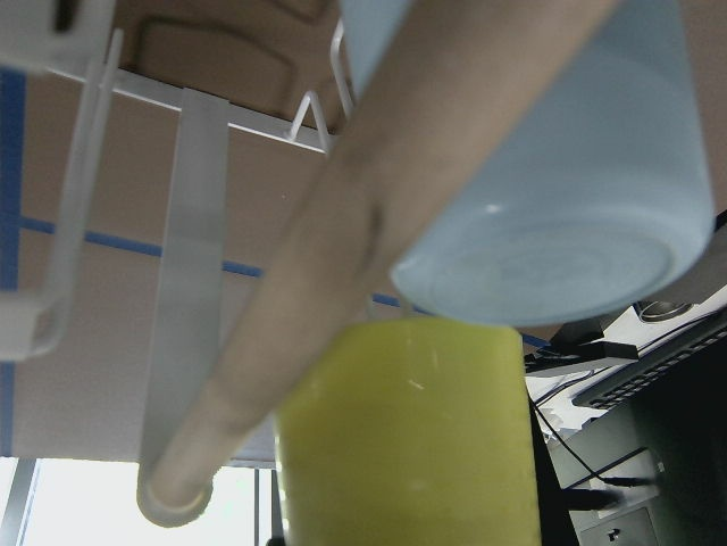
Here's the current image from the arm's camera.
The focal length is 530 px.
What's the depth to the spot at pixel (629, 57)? Somewhere near 83 mm.
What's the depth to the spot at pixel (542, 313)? Somewhere near 110 mm.
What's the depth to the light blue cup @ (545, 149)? Somewhere near 78 mm.
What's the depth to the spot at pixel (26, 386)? Somewhere near 435 mm.
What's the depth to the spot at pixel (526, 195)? Somewhere near 78 mm.
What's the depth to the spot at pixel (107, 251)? Somewhere near 312 mm.
